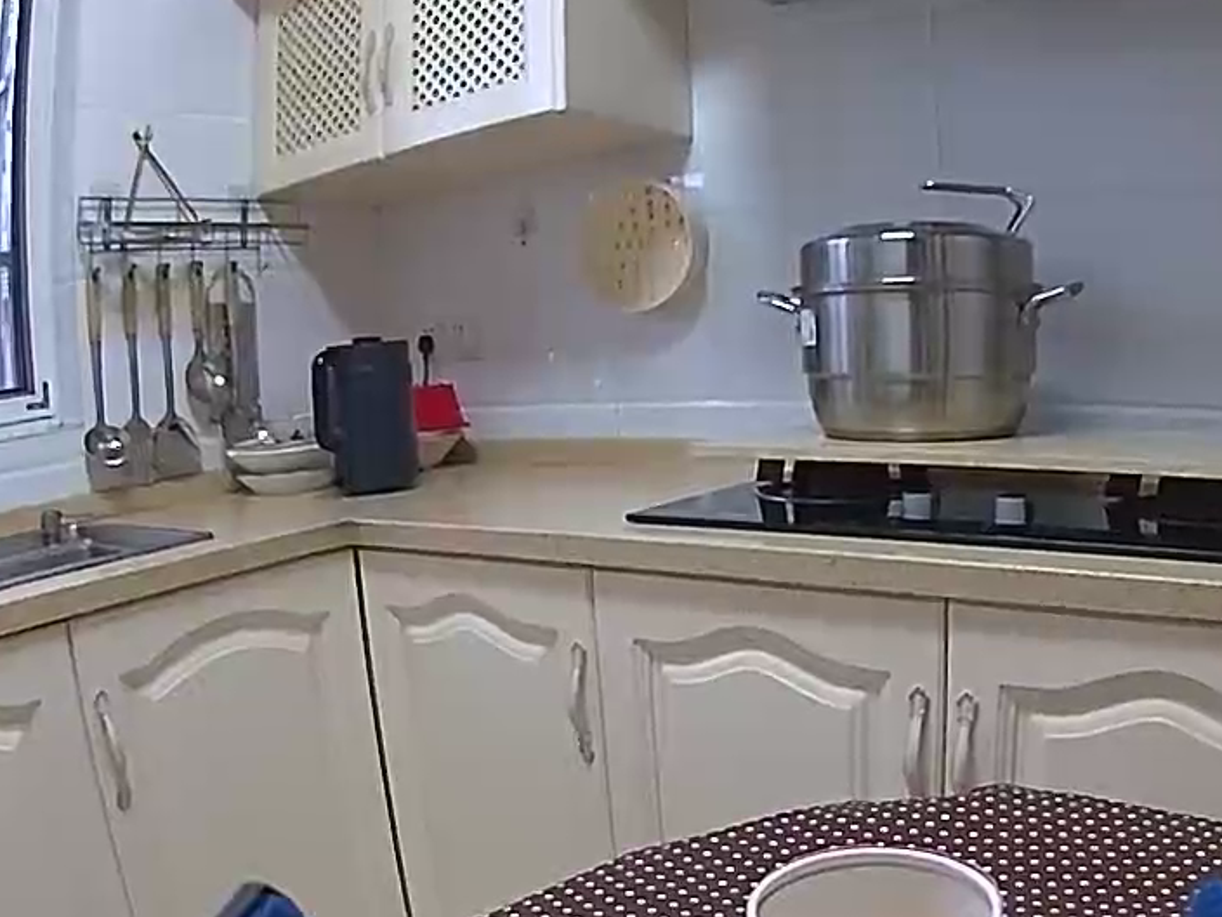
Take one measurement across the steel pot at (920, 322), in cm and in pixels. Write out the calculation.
True size ≈ 29.7 cm
Edges: (810, 390), (1033, 274)
Size in the image = √((1033 - 810)² + (390 - 274)²) = 251 px
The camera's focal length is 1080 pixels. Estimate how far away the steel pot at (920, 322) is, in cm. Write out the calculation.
Depth = focal length × true size / size in the image = 1080 × 29.7 / 251 = 127.8 cm
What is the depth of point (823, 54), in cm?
150.9
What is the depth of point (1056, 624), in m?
0.954
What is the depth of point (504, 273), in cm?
188.6
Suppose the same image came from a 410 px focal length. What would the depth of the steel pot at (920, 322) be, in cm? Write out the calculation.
Depth = focal length × true size / size in the image = 410 × 29.7 / 251 = 48.5 cm
